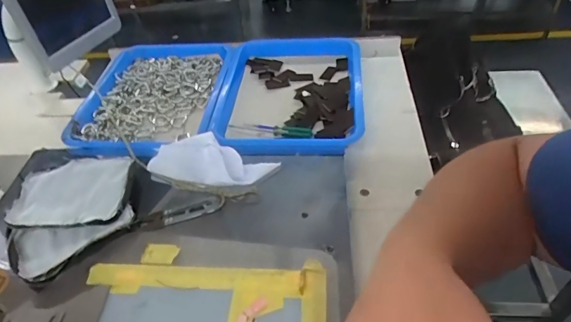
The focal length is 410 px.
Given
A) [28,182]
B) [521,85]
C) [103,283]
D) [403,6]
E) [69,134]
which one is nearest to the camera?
[103,283]

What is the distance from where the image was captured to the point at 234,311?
1.333ft

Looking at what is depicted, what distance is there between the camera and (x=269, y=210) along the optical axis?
48.8cm

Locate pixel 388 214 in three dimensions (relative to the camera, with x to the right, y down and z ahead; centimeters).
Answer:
(12.4, 6.4, 49.9)

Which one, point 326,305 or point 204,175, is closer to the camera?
point 326,305

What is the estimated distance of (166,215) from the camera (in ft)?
1.631

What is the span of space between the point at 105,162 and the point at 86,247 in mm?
127

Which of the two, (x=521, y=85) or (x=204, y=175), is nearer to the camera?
(x=204, y=175)

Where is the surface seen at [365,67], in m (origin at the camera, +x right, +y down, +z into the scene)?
(0.141, -0.166, 0.731)

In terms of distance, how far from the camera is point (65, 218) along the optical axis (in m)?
0.474

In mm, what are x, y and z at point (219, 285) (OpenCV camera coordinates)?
(-68, 129, 429)

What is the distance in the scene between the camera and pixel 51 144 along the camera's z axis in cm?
61.9

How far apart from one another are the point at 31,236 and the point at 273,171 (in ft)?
0.980

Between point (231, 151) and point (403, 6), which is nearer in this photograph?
point (231, 151)

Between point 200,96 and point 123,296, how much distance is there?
0.362 metres

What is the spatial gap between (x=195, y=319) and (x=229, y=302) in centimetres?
3.6

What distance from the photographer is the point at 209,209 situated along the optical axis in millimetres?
499

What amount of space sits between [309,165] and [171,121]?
24.9cm

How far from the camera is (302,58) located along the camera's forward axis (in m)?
0.741

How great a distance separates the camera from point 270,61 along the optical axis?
74.9 centimetres

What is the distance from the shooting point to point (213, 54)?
75.3 centimetres

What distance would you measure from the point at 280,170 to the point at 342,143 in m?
0.095

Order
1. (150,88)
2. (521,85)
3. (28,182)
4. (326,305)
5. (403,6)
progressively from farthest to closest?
1. (403,6)
2. (521,85)
3. (150,88)
4. (28,182)
5. (326,305)
